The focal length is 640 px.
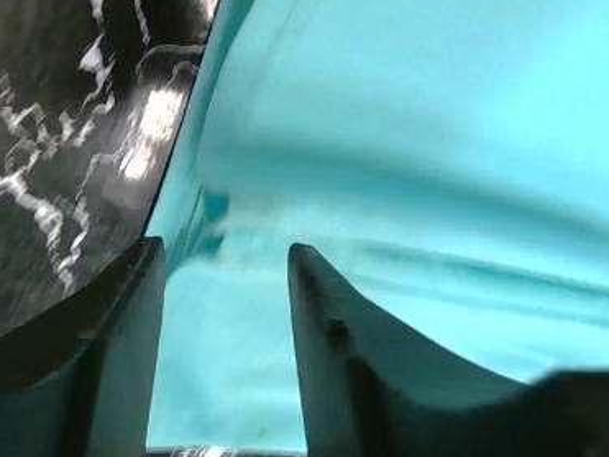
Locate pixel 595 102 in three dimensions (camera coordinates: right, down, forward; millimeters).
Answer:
(93, -41, 213)

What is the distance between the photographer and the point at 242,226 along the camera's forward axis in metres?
0.19

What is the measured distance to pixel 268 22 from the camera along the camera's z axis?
16.5cm

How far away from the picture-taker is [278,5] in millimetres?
163

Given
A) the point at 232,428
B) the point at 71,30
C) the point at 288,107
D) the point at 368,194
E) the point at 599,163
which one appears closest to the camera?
the point at 71,30

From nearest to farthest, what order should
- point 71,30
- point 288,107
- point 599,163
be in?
point 71,30 < point 288,107 < point 599,163

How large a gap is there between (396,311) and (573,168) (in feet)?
0.26

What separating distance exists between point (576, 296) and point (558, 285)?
0.54 inches

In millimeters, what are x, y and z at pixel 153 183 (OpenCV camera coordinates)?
(-46, -14, 190)

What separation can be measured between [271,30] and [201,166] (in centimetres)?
4.5

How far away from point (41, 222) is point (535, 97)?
0.518ft

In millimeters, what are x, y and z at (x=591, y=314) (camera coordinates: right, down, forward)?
(112, 33, 268)

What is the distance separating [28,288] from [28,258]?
1.2 cm

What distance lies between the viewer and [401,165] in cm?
20.8

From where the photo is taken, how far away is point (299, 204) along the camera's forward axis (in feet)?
0.65

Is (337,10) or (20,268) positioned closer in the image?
(337,10)

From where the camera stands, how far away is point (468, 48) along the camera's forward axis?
0.19 metres

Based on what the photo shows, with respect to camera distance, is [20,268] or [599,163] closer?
[20,268]

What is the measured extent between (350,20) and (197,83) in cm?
4.5

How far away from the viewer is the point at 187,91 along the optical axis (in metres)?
0.18

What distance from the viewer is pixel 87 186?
7.23 inches

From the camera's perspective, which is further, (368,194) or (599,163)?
(599,163)

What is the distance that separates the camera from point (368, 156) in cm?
20.3
